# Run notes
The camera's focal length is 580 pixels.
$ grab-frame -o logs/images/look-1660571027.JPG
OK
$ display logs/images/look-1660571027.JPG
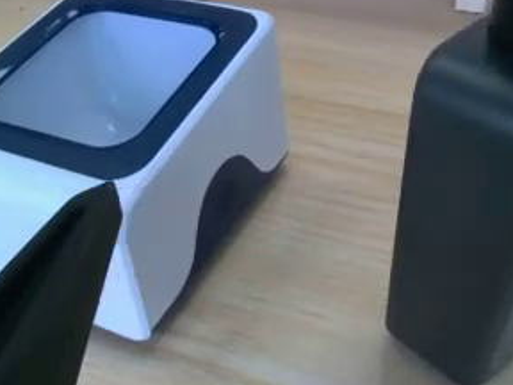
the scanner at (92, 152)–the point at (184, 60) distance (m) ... 0.055
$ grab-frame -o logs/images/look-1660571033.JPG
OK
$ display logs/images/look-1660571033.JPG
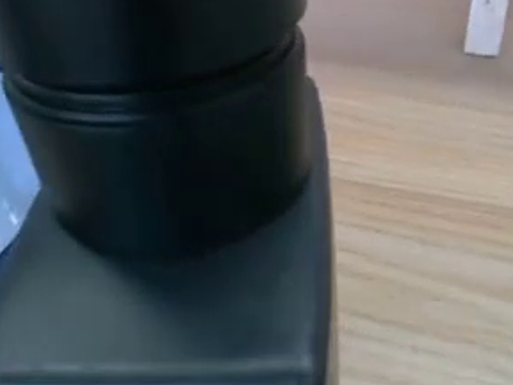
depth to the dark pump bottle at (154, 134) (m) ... 0.055
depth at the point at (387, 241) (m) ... 0.202
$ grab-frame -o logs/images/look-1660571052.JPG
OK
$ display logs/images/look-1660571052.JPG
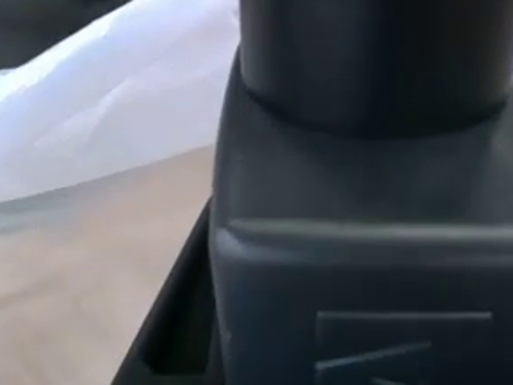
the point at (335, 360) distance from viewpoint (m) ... 0.060
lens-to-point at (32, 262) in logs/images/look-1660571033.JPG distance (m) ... 0.064
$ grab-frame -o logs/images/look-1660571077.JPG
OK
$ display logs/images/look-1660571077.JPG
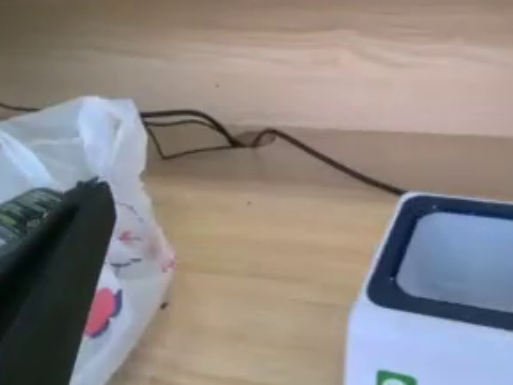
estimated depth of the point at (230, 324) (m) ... 0.345
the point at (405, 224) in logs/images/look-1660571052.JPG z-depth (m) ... 0.054
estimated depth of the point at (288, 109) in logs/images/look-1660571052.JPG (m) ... 0.067
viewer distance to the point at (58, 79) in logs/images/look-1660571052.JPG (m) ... 0.127
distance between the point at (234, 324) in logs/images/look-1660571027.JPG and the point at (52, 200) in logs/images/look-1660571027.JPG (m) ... 0.072
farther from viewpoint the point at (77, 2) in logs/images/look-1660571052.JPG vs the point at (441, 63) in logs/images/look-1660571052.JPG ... point at (77, 2) in logs/images/look-1660571052.JPG
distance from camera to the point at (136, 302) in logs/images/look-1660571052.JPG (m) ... 0.199
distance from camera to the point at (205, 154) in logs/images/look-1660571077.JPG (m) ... 0.591
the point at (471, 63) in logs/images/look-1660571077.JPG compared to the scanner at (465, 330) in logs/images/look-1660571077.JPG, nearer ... scanner at (465, 330) in logs/images/look-1660571077.JPG
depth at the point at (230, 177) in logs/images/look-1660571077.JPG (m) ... 0.536
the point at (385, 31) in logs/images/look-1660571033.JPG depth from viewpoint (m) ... 0.325
